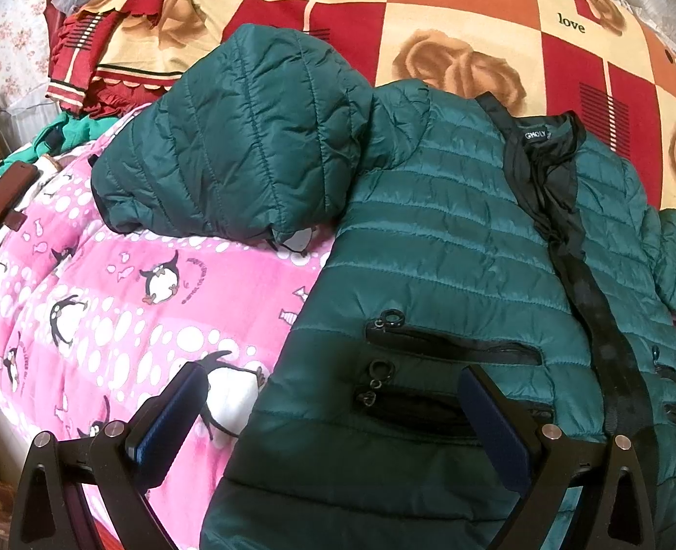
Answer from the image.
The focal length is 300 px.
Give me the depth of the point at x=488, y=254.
9 in

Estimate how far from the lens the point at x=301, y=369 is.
6 in

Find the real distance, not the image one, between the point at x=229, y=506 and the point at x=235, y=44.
11 in

